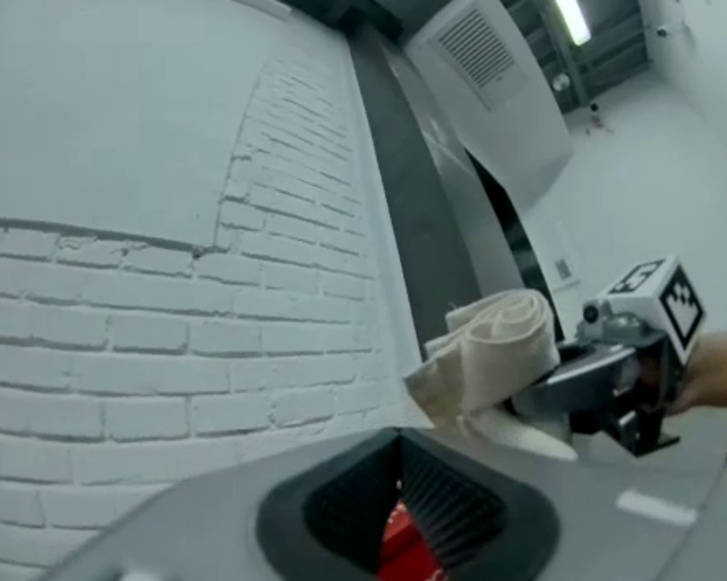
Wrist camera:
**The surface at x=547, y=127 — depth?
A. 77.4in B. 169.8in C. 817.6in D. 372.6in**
A

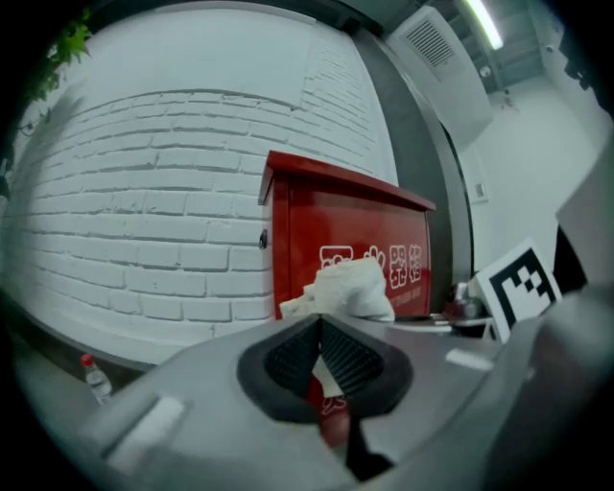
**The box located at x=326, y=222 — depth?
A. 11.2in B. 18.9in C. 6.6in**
C

